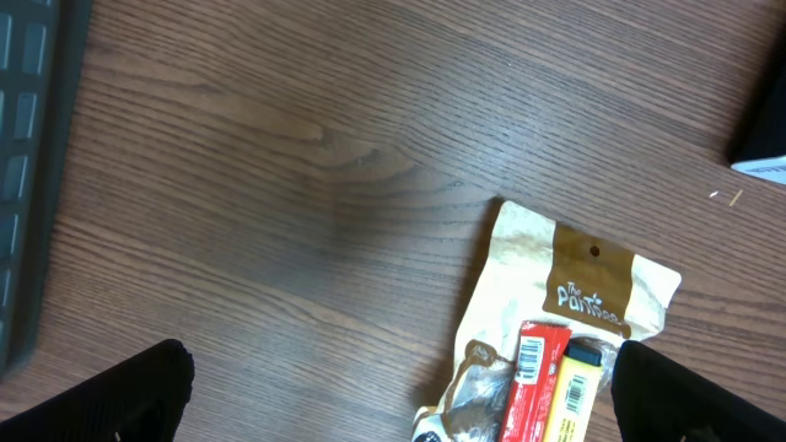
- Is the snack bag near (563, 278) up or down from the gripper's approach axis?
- down
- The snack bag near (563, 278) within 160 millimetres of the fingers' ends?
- no
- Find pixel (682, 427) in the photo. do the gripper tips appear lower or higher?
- higher
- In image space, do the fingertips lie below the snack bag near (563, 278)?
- yes
